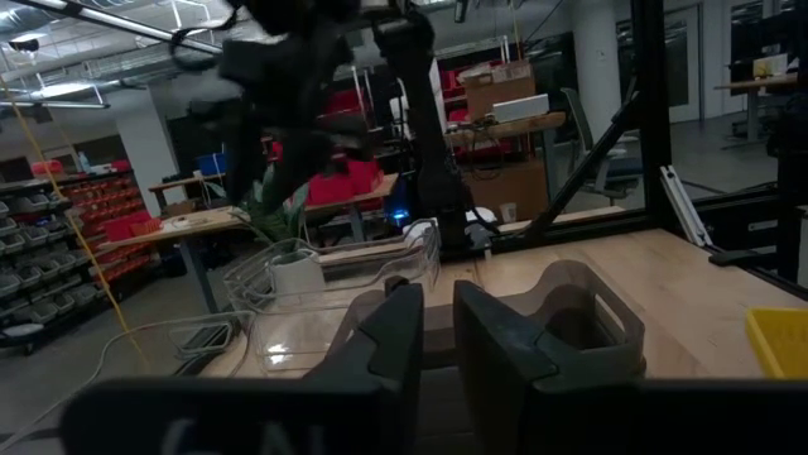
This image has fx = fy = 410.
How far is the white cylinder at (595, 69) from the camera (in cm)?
396.7
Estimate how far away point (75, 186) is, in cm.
389.5
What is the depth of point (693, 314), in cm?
45.3
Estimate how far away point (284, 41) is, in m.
0.343
